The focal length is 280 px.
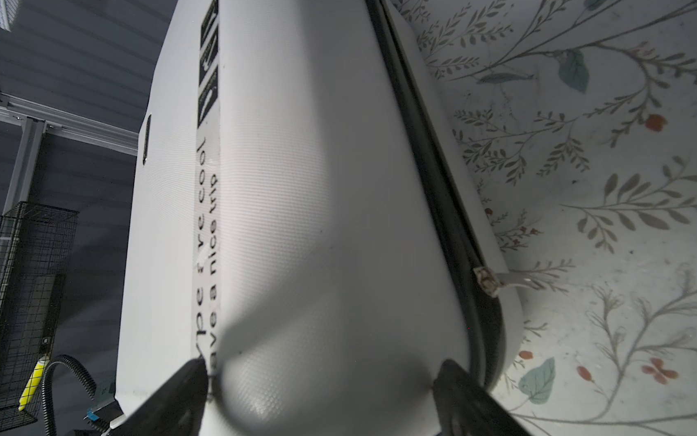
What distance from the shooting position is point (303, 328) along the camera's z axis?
0.289 ft

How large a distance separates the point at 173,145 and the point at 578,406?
307 millimetres

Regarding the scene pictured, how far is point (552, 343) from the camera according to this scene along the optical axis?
0.674 ft

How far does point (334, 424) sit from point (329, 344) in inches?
0.87

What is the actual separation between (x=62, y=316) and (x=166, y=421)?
810mm

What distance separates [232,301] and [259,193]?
38 millimetres

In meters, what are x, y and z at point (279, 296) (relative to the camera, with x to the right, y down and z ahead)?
(-0.024, 0.025, 0.091)

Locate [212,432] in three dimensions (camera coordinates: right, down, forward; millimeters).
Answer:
(-46, 68, 89)

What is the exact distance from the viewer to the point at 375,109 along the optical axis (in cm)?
12.5

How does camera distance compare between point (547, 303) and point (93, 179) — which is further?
point (93, 179)

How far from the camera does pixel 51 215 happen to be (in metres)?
0.573

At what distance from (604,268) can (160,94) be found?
367 mm

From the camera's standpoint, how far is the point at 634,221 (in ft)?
0.617

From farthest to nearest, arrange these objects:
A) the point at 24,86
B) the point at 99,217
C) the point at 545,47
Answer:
the point at 99,217 > the point at 24,86 > the point at 545,47

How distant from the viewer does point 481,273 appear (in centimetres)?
13.6

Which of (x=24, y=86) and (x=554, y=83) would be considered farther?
(x=24, y=86)

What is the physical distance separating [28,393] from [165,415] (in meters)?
0.715

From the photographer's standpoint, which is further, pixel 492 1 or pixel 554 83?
pixel 492 1

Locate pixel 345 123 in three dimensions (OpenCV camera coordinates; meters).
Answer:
(-0.002, -0.036, 0.112)

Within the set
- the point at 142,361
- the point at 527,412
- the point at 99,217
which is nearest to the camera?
the point at 142,361

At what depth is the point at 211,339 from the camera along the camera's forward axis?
9.7 centimetres

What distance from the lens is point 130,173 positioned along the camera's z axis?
722mm

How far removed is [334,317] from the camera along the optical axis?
0.089 meters
